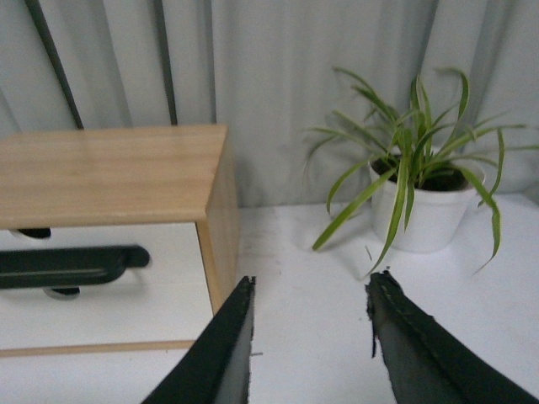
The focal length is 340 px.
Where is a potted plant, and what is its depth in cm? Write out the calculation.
Location: (419, 178)
Edges: (422, 251), (423, 86)
Size in pixels = √((423 − 422)² + (251 − 86)²) = 165 px
Real size ≈ 27.2 cm
Distance = focal length × real size ÷ size in pixels = 340 × 27.2 ÷ 165 = 56.0 cm
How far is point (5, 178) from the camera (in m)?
0.384
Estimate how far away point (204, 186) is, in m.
0.354
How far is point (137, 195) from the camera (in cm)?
34.0
